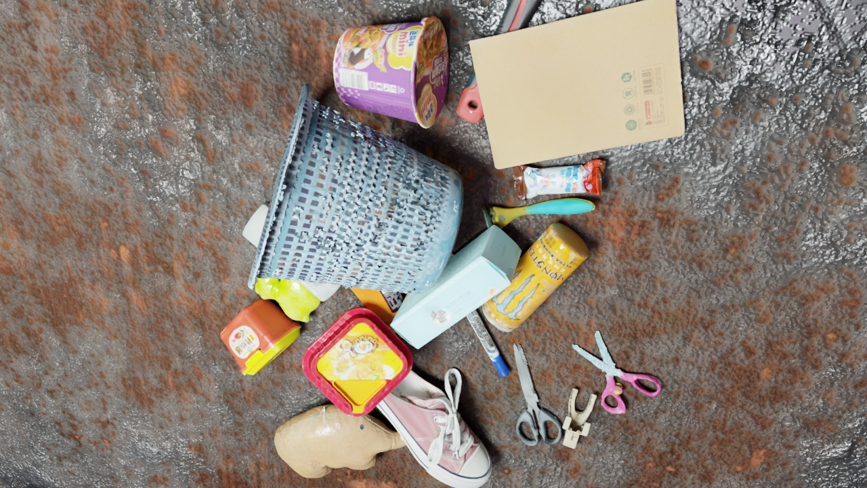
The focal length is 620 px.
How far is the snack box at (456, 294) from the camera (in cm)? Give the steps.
Edge pixels: (399, 334), (516, 243)
Real span across the line of sight ≈ 18.2 cm
Span in the image = √((516 − 399)² + (334 − 243)²) = 148 px
Depth = focal length × real span / span in the image = 620 × 18.2 / 148 = 76.2 cm
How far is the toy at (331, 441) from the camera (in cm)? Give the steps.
Edge pixels: (278, 454), (398, 433)
Real span across the line of sight ≈ 18.7 cm
Span in the image = √((398 − 278)² + (454 − 433)²) = 122 px
Depth = focal length × real span / span in the image = 620 × 18.7 / 122 = 95.0 cm
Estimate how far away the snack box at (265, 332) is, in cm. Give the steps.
Edge pixels: (241, 372), (297, 322)
Real span across the line of sight ≈ 10.8 cm
Span in the image = √((297 − 241)² + (372 − 322)²) = 75 px
Depth = focal length × real span / span in the image = 620 × 10.8 / 75 = 89.3 cm
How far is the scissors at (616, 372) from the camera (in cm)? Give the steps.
Edge pixels: (576, 344), (613, 413)
Real span across the line of sight ≈ 10.4 cm
Span in the image = √((613 − 576)² + (413 − 344)²) = 78 px
Depth = focal length × real span / span in the image = 620 × 10.4 / 78 = 82.7 cm
